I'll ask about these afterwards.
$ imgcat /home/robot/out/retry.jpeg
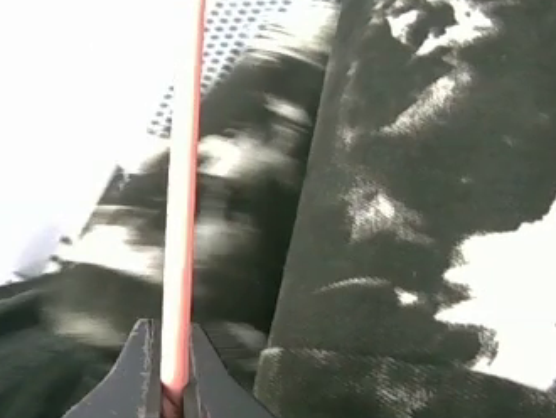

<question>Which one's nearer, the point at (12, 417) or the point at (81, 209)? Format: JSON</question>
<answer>{"result": "point at (12, 417)"}</answer>
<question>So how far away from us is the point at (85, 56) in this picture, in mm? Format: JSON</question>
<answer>{"result_mm": 879}</answer>
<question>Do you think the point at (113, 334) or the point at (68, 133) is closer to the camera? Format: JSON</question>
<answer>{"result": "point at (113, 334)"}</answer>
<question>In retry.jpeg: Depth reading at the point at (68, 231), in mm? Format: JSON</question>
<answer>{"result_mm": 903}</answer>
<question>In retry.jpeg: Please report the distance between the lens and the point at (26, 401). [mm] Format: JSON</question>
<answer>{"result_mm": 190}</answer>
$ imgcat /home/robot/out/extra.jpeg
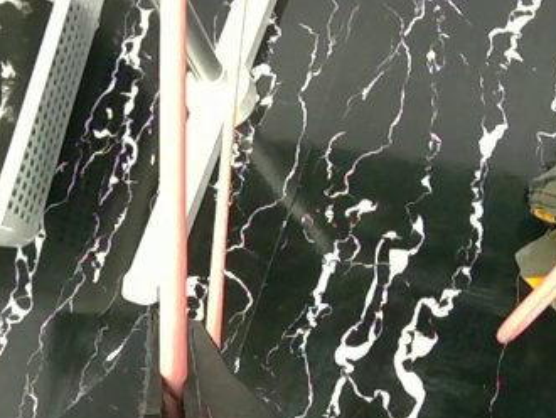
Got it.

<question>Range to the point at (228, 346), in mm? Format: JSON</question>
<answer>{"result_mm": 492}</answer>
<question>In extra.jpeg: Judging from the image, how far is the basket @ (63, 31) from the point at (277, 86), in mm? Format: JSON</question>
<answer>{"result_mm": 178}</answer>
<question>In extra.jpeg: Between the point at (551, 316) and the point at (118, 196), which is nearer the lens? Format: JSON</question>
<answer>{"result": "point at (551, 316)"}</answer>
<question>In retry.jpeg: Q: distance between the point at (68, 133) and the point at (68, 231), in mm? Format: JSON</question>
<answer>{"result_mm": 137}</answer>
